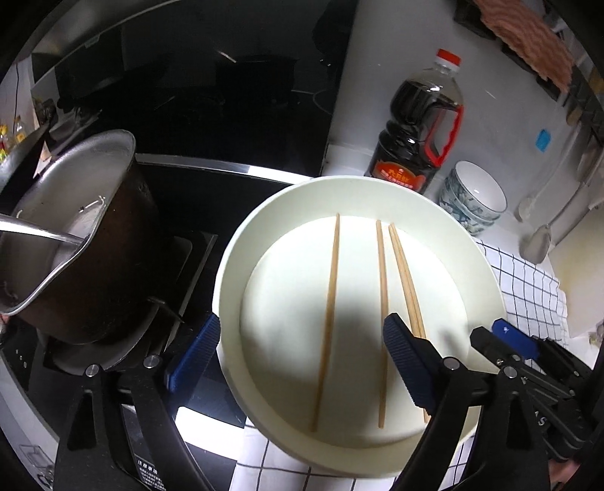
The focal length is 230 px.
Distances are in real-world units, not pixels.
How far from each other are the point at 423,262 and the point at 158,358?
0.932 ft

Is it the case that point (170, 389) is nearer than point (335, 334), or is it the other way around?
point (170, 389)

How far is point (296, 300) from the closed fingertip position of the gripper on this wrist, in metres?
0.087

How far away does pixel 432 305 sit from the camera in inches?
9.09

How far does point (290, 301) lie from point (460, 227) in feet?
0.703

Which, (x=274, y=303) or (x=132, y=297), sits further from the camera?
(x=274, y=303)

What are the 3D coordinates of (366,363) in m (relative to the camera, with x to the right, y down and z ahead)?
(0.059, 0.101, 0.189)

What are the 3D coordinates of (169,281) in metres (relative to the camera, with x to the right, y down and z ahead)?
(-0.148, 0.032, 0.228)

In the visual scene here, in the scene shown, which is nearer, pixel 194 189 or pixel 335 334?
pixel 335 334

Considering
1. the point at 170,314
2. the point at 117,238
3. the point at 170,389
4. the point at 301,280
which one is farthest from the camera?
the point at 301,280

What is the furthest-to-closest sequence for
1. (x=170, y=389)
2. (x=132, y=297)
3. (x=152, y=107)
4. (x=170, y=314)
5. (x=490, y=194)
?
1. (x=490, y=194)
2. (x=152, y=107)
3. (x=170, y=314)
4. (x=132, y=297)
5. (x=170, y=389)

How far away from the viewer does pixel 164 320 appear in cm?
19.2

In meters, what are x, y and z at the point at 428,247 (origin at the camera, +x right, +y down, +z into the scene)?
(0.166, -0.007, 0.273)

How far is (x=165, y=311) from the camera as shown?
175 mm

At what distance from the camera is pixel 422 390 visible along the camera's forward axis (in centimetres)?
6.5

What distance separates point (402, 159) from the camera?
0.865 feet

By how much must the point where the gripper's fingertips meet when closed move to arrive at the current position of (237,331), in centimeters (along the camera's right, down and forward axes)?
(-5.5, 3.2, 5.4)

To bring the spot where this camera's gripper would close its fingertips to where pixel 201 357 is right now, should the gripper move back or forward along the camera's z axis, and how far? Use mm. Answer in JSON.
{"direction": "back", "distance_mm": 51}

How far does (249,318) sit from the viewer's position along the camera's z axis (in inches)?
7.86

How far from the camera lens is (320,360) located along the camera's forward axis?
0.609ft

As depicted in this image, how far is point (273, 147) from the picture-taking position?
31.4cm

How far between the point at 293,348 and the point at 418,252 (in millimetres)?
193

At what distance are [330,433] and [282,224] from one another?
206mm

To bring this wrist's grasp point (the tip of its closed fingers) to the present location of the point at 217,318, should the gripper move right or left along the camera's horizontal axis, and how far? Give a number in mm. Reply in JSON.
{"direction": "left", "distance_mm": 39}

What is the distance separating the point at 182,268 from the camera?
239mm

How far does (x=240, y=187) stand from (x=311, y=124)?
13.8 cm

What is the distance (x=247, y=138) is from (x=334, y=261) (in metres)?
0.222
